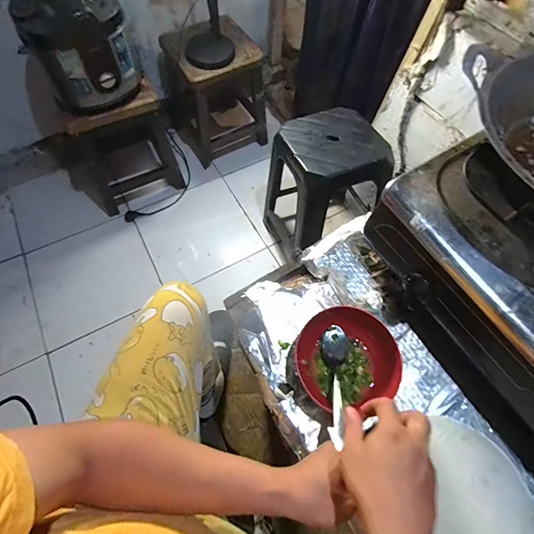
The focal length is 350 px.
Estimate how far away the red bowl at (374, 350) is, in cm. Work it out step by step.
Edges: (293, 360), (402, 360)
True size ≈ 15.6 cm
Size in the image = 402 - 293 = 109 px
Depth = focal length × true size / size in the image = 350 × 15.6 / 109 = 50.1 cm
